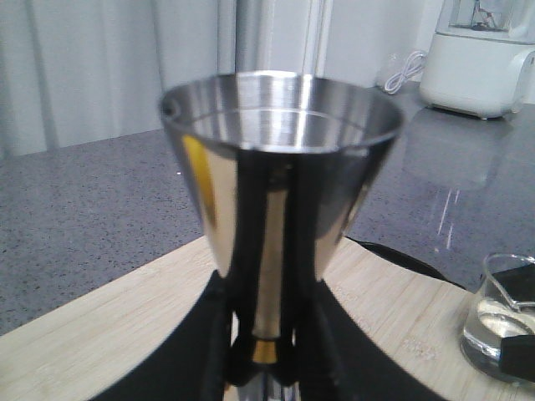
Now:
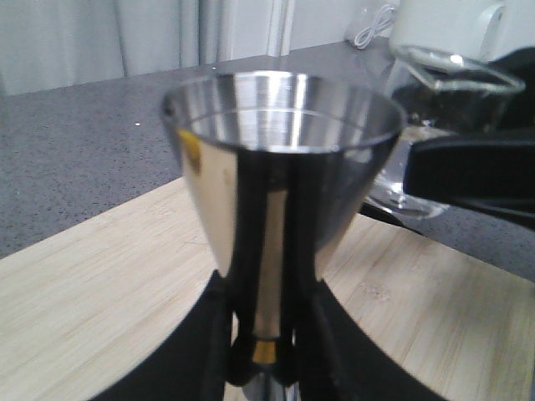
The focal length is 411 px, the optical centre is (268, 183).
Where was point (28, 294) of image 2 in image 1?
[82, 344]
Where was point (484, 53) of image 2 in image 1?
[518, 97]
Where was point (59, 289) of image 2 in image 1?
[111, 339]
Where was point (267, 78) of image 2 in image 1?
moved
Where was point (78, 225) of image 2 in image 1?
[128, 275]
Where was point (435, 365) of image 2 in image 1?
out of view
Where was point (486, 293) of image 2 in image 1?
hidden
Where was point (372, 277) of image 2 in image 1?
[415, 333]
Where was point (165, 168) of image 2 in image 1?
hidden
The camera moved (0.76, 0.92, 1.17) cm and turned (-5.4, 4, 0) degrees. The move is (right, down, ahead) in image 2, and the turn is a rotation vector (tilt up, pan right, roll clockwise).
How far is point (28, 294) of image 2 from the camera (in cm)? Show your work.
Match in image 1: (82, 344)
Lens distortion: small
Corrected for the turn = (82, 344) rotated by (5.4, -4, 0) degrees = (53, 305)
Disparity in x = 53 − 28 = 25 px
Pixels from centre = 53 − 268 = -215 px
Depth = (focal length × move right − pixels from centre × move ahead) / disparity = (411 × 0.76 − (-215) × 1.17) / 25 = (312.36 − (-251.55)) / 25 = 563.91 / 25 = 22.6 cm
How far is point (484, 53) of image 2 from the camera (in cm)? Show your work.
Match in image 1: (518, 97)
Lens distortion: small
Corrected for the turn = (518, 97) rotated by (5.4, -4, 0) degrees = (486, 60)
Disparity in y = 60 − 53 = 7 px, too small to triangulate
Depth ≈ 87.9 cm
